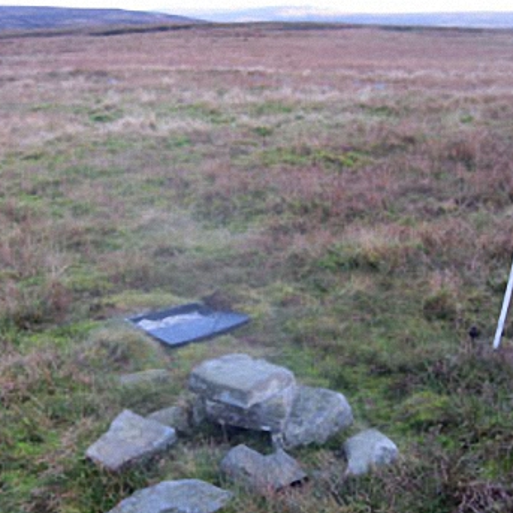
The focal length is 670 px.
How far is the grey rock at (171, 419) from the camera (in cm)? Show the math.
Edges: (150, 412), (189, 433)
Real span ≈ 27.5 cm
Apparent span = √((189 - 150)² + (433 - 412)²) = 44 px
Depth = focal length × real span / apparent span = 670 × 27.5 / 44 = 418.8 cm
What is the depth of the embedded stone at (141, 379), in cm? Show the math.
Edges: (118, 381), (170, 374)
Real span ≈ 36.5 cm
Apparent span = √((170 - 118)² + (381 - 374)²) = 52 px
Depth = focal length × real span / apparent span = 670 × 36.5 / 52 = 470.3 cm
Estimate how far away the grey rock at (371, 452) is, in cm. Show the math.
Edges: (343, 450), (399, 451)
Real span ≈ 30.3 cm
Apparent span = √((399 - 343)² + (451 - 450)²) = 56 px
Depth = focal length × real span / apparent span = 670 × 30.3 / 56 = 362.5 cm
